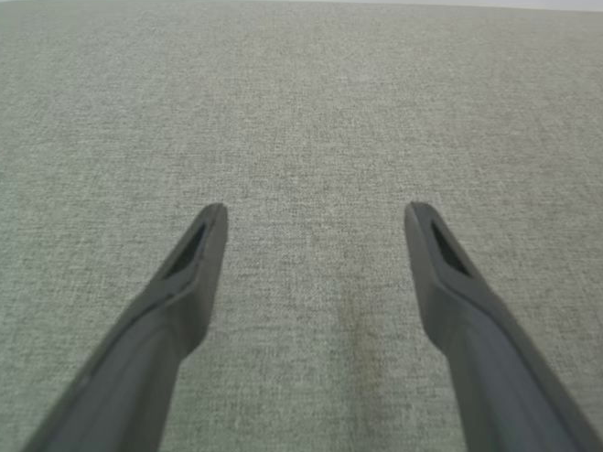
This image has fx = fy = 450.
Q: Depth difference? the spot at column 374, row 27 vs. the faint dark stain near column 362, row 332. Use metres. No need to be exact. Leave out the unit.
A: 0.16
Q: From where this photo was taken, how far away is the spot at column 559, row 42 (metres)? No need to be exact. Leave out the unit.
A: 0.30
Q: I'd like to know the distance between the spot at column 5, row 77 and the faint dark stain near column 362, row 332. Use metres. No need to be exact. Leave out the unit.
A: 0.25
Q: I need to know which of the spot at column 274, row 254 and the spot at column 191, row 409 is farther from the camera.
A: spot at column 274, row 254
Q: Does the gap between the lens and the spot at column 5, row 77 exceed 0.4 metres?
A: nope
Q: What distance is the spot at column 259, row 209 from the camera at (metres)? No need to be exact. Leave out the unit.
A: 0.18
